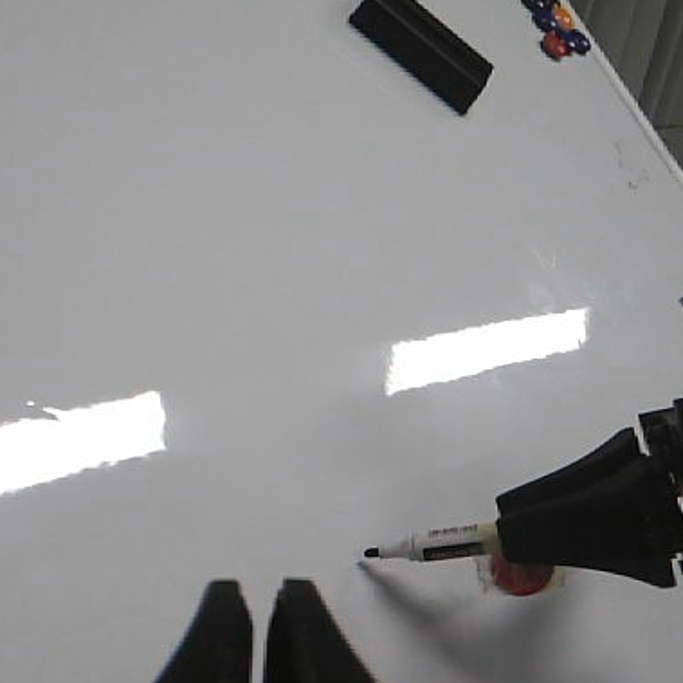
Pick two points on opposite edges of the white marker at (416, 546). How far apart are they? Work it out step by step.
Physical span ≈ 6.8 cm
Edges: (364, 553), (496, 537)
Apparent span = √((496 - 364)² + (553 - 537)²) = 133 px
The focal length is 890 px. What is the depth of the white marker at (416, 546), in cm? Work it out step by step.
Depth = focal length · physical span / apparent span = 890 · 6.8 / 133 = 45.5 cm
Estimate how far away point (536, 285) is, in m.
0.652
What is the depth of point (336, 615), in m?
0.423
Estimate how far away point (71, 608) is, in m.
0.358
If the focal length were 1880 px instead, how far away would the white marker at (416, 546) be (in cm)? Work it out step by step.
Depth = focal length · physical span / apparent span = 1880 · 6.8 / 133 = 96.1 cm
